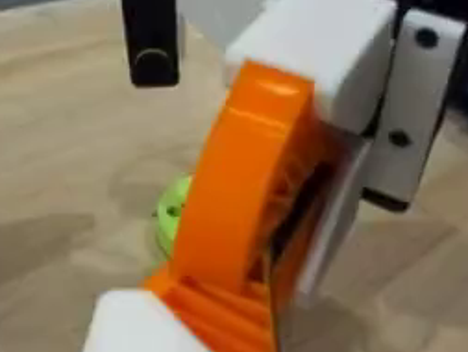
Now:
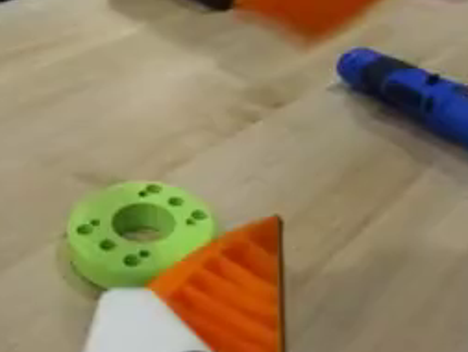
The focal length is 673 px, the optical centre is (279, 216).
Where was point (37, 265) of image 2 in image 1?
[127, 240]
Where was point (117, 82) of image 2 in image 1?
[213, 75]
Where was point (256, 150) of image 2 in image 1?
hidden
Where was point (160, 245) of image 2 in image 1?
hidden
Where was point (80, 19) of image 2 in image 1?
hidden
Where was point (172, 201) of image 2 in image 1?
hidden
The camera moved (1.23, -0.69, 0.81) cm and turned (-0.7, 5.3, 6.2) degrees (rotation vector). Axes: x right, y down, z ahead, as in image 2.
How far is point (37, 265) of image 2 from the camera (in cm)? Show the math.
In image 1: (127, 240)
Lens distortion: small
Without the rotation = (127, 240) rotated by (0.7, -5.3, -6.2) degrees = (63, 252)
Parallax in x = 63 − 37 = 26 px
Pixels from centre = 63 − 279 = -216 px
Depth = (focal length × move right − pixels from centre × move ahead) ÷ parallax = (673 × 1.23 − (-216) × 0.81) ÷ 26 = (827.79 − (-174.96)) ÷ 26 = 1002.75 ÷ 26 = 38.6 cm
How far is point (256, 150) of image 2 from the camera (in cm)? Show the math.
In image 1: hidden, so can't triangulate
Depth by eye ≈ 52.2 cm
